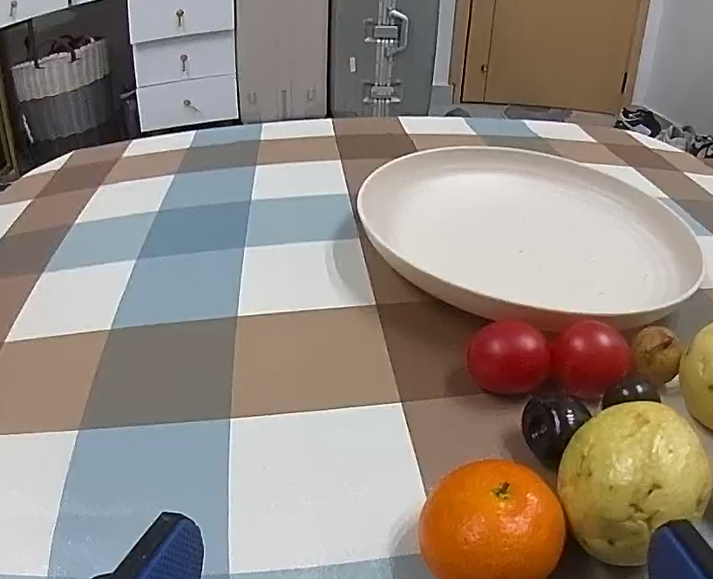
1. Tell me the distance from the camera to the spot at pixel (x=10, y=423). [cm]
19 centimeters.
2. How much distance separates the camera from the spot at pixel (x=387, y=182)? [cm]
32 centimeters.
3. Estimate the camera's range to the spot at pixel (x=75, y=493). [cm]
17 centimeters.
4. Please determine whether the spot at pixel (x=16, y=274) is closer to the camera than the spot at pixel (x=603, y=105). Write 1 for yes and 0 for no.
1
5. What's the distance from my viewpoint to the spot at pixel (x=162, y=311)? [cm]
25 centimeters.
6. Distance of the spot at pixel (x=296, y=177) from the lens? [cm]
39 centimeters.
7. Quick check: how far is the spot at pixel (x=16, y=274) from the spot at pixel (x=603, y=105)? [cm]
266 centimeters.
